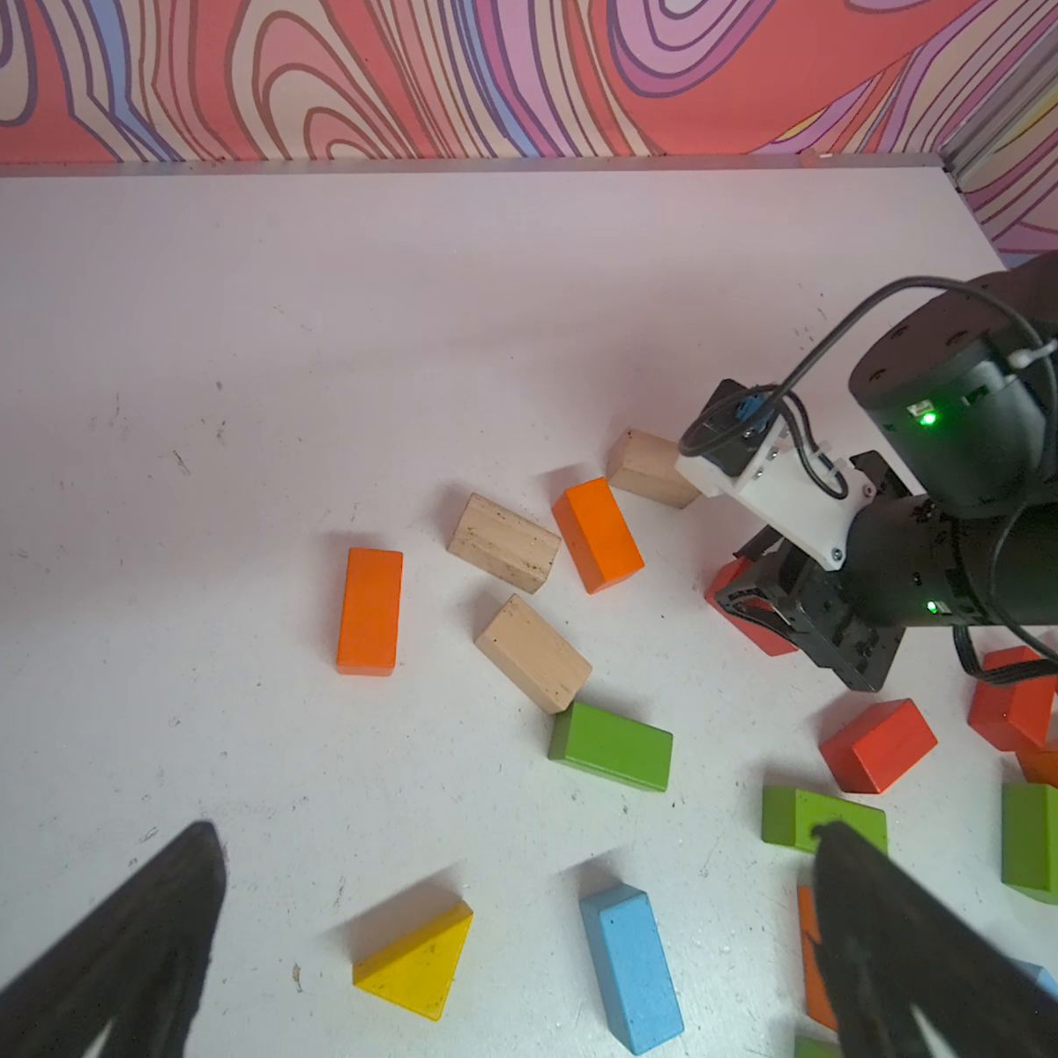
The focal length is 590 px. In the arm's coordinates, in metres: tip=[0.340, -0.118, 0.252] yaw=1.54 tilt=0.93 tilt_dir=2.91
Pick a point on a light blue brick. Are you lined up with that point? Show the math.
Light blue brick: pixel (638, 994)
Where the gripper would land if it went straight down: (390, 825)
Error right in the picture: about 0.120 m
Error up in the picture: about -0.068 m
Picture right, in the arm's axes = (cos(yaw), sin(yaw)) = (cos(1.54), sin(1.54)) = (0.031, 1.000)
Picture up, in the arm's axes = (-sin(yaw), cos(yaw)) = (-1.000, 0.031)
Move = error right * picture right + error up * picture up = 0.120 * (0.031, 1.000) + (-0.068) * (-1.000, 0.031) = (0.072, 0.118) m
Target = tip + move = (0.340, -0.118) + (0.072, 0.118) = (0.412, 0.000) m
Length of the move = sqrt(0.072^2 + 0.118^2) = 0.138 m
Lined up (within 0.02 m)? 0.138 >= 0.02, so no
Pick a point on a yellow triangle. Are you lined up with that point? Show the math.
Yellow triangle: pixel (409, 972)
Where the gripper would land if it went straight down: (390, 825)
Error right in the picture: about 0.012 m
Error up in the picture: about -0.055 m
Picture right, in the arm's axes = (cos(yaw), sin(yaw)) = (cos(1.54), sin(1.54)) = (0.031, 1.000)
Picture up, in the arm's axes = (-sin(yaw), cos(yaw)) = (-1.000, 0.031)
Move = error right * picture right + error up * picture up = 0.012 * (0.031, 1.000) + (-0.055) * (-1.000, 0.031) = (0.055, 0.010) m
Target = tip + move = (0.340, -0.118) + (0.055, 0.010) = (0.395, -0.108) m
Length of the move = sqrt(0.055^2 + 0.010^2) = 0.056 m
Lined up (within 0.02 m)? 0.056 >= 0.02, so no
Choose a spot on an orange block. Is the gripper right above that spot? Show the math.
Orange block: pixel (585, 512)
Where the gripper would land if it went straight down: (390, 825)
Error right in the picture: about 0.104 m
Error up in the picture: about 0.164 m
Picture right, in the arm's axes = (cos(yaw), sin(yaw)) = (cos(1.54), sin(1.54)) = (0.031, 1.000)
Picture up, in the arm's axes = (-sin(yaw), cos(yaw)) = (-1.000, 0.031)
Move = error right * picture right + error up * picture up = 0.104 * (0.031, 1.000) + 0.164 * (-1.000, 0.031) = (-0.161, 0.109) m
Target = tip + move = (0.340, -0.118) + (-0.161, 0.109) = (0.179, -0.009) m
Length of the move = sqrt((-0.161)^2 + 0.109^2) = 0.194 m
Lined up (within 0.02 m)? 0.194 >= 0.02, so no
